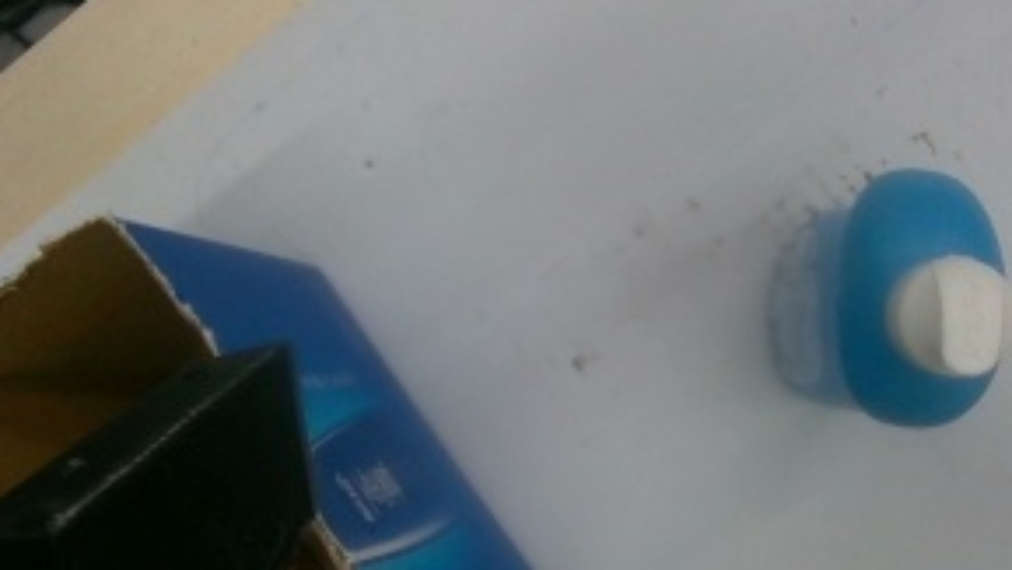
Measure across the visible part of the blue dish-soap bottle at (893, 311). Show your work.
Real size ≈ 7.9 cm
Edge pixels: (876, 415), (916, 174)
Apparent size = √((916 - 876)² + (415 - 174)²) = 244 px
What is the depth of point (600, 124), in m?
0.400
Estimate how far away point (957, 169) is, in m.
0.390
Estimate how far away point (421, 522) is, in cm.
31.9
